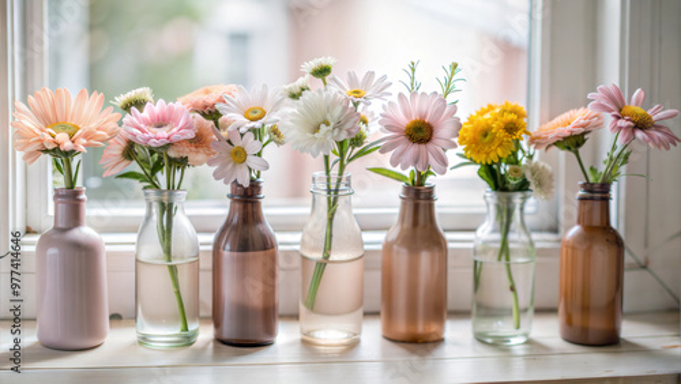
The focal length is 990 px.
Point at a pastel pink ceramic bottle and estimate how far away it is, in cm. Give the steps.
Position in the image: (71, 278)
Edges: (68, 189), (74, 349)
Apparent size = √((74 − 68)² + (349 − 189)²) = 160 px
Actual size ≈ 13.2 cm
Distance = focal length × actual size / apparent size = 990 × 13.2 / 160 = 81.7 cm
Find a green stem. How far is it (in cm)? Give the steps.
Position in the image: (327, 233)
Edges: (311, 309), (341, 150)
Apparent size = √((341 − 311)² + (309 − 150)²) = 162 px
Actual size ≈ 13.9 cm
Distance = focal length × actual size / apparent size = 990 × 13.9 / 162 = 84.9 cm
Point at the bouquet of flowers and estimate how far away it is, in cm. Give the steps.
Position in the image: (330, 131)
Edges: (311, 308), (335, 60)
Apparent size = √((335 − 311)² + (308 − 60)²) = 249 px
Actual size ≈ 20.2 cm
Distance = focal length × actual size / apparent size = 990 × 20.2 / 249 = 80.3 cm
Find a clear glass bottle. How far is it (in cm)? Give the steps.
Position in the image: (331, 266)
Edges: (331, 345), (333, 173)
Apparent size = √((333 − 331)² + (345 − 173)²) = 172 px
Actual size ≈ 14.7 cm
Distance = focal length × actual size / apparent size = 990 × 14.7 / 172 = 84.6 cm
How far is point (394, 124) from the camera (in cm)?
81.8
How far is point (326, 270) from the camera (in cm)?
84.7
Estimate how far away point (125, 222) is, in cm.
95.8
